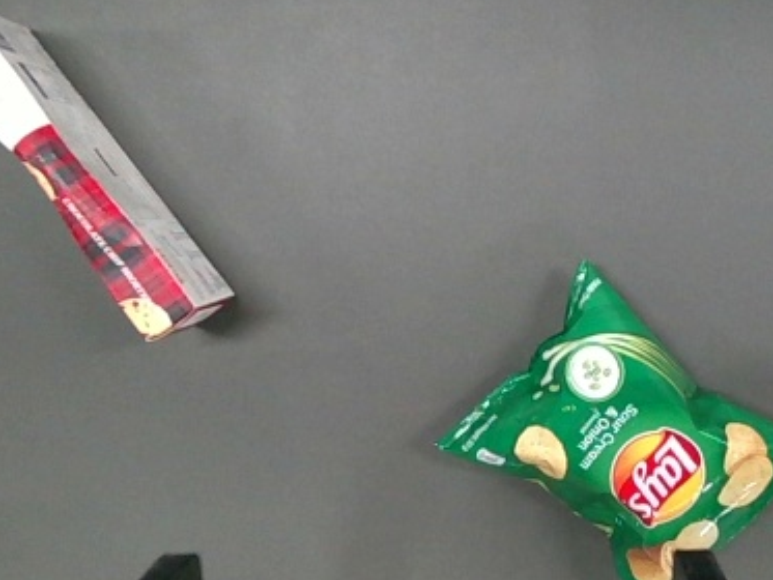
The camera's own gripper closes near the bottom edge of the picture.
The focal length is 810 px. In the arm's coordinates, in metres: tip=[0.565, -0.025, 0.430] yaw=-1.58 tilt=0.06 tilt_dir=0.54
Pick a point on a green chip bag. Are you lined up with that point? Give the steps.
Green chip bag: at (672, 467)
Going straight down, the gripper lands at: (488, 299)
Error right in the picture ≈ 0.119 m
Error up in the picture ≈ -0.099 m
Picture right, in the arm's axes = (cos(yaw), sin(yaw)) = (cos(-1.58), sin(-1.58)) = (-0.009, -1.000)
Picture up, in the arm's axes = (-sin(yaw), cos(yaw)) = (1.000, -0.009)
Move = error right · picture right + error up · picture up = 0.119 · (-0.009, -1.000) + (-0.099) · (1.000, -0.009) = (-0.100, -0.118) m
Target = tip + move = (0.565, -0.025) + (-0.100, -0.118) = (0.465, -0.143) m
Length of the move = √((-0.100)² + (-0.118)²) = 0.155 m
Lined up (within 0.02 m)? 0.155 ≥ 0.02, so no
